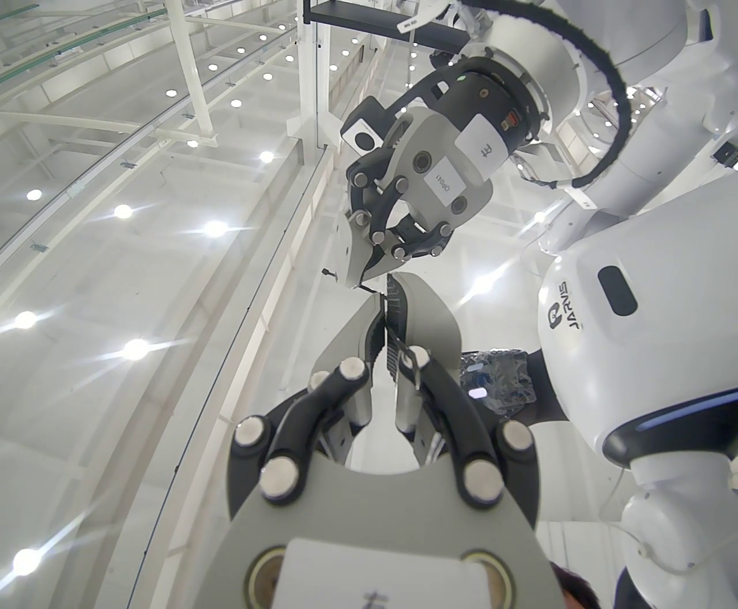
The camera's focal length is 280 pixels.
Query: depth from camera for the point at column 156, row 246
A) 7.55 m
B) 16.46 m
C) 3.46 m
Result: C)
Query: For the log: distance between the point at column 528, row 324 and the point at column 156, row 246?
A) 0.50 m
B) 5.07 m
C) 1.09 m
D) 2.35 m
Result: B)
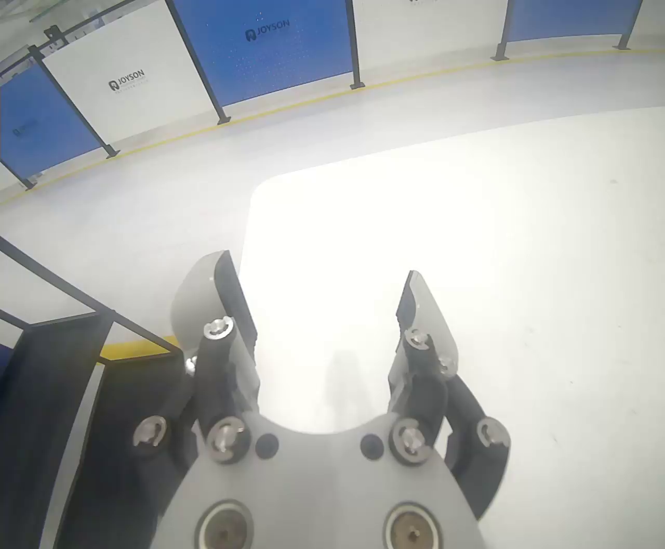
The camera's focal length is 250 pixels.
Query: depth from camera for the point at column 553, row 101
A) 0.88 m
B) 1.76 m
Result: B)
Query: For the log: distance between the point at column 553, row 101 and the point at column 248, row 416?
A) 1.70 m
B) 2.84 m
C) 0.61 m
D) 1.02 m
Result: B)
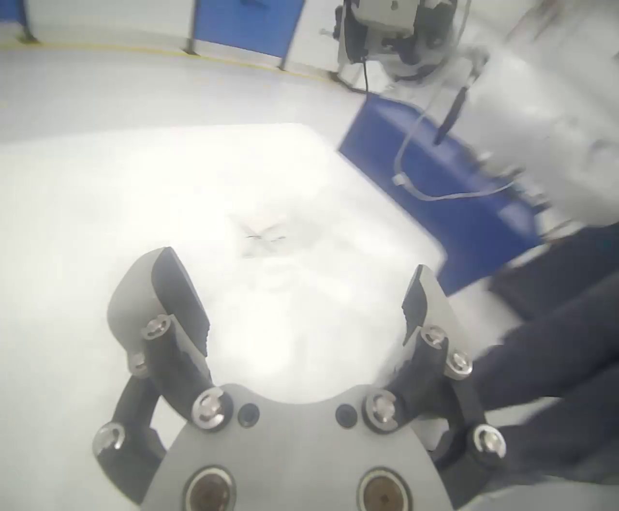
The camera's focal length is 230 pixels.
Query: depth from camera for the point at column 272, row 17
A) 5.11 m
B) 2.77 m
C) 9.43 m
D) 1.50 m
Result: B)
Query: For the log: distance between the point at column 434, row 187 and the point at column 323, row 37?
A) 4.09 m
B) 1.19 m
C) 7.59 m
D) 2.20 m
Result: A)
